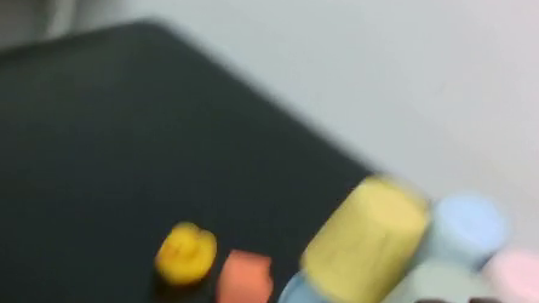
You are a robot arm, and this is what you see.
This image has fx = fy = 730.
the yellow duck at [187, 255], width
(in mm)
43 mm
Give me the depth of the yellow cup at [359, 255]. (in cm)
52.4 cm
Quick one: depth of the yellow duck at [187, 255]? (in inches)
22.9 in
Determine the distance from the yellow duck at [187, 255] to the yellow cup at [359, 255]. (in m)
0.134 m
